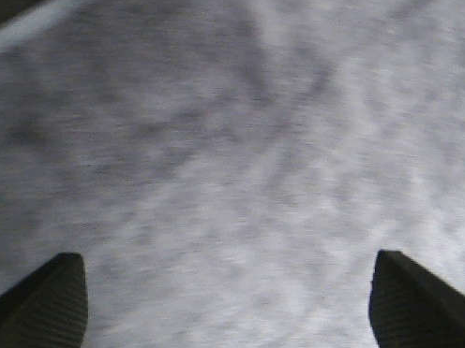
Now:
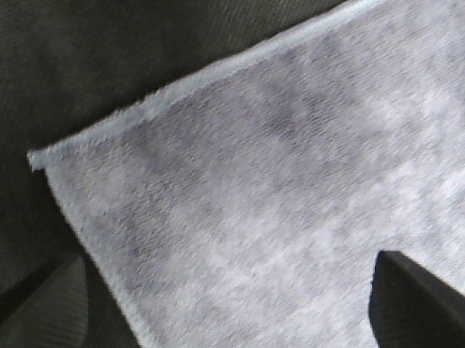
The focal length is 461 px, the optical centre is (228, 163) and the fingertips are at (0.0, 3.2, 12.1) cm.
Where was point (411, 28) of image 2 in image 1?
[158, 4]
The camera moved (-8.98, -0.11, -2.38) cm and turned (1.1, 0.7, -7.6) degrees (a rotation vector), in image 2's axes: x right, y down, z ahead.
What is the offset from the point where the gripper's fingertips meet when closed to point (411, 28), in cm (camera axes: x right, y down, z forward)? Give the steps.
Same point in image 1: (158, 4)
Lens distortion: small
Corrected for the turn = (158, 4) rotated by (-1.1, -0.7, 7.6) degrees = (174, 5)
Parallax in x = 174 - 411 = -237 px
Pixels from centre = 174 - 228 = -54 px
Depth = (focal length * move right - pixels from centre * move ahead) / parallax = (461 * (-8.98) - (-54) * (-2.38)) / (-237) = (-4139.78 - 128.52) / (-237) = -4268.3 / (-237) = 18.0 cm
Right of the camera ≈ 7.0 cm
Down from the camera ≈ -5.2 cm
Offset = (right, down, depth) - fingertips = (7.0, -5.2, 18.0) - (0.0, 3.2, 12.1) = (7.0, -8.4, 5.9) cm
If I closed now, would that point be between the fingertips? no
